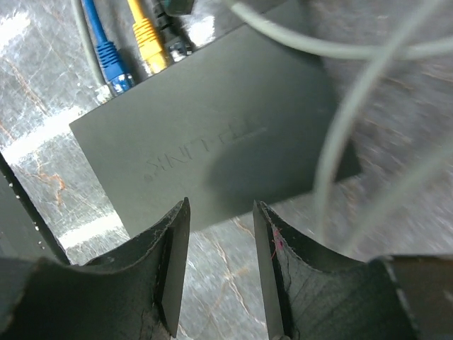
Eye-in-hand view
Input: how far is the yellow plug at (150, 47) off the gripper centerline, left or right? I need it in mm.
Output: Left: 43 millimeters
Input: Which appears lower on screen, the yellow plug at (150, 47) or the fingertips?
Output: The fingertips
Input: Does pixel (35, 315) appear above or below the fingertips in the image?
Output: Below
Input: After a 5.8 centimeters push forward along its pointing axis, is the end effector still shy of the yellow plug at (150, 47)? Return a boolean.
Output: True
